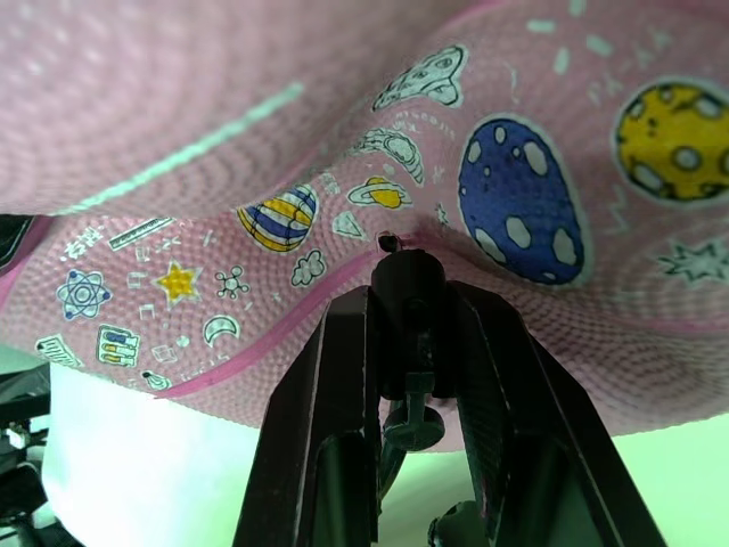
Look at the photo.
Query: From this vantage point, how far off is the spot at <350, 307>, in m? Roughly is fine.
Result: It's 0.09 m away.
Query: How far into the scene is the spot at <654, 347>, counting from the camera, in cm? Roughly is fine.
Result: 8 cm from the camera.
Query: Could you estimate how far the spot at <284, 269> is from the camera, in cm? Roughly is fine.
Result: Roughly 11 cm from the viewpoint.
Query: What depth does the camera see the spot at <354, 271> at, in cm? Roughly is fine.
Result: Roughly 11 cm.
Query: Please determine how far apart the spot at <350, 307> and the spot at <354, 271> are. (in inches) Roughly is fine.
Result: That's roughly 1 in.
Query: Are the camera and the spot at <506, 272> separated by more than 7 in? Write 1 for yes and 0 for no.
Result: 0
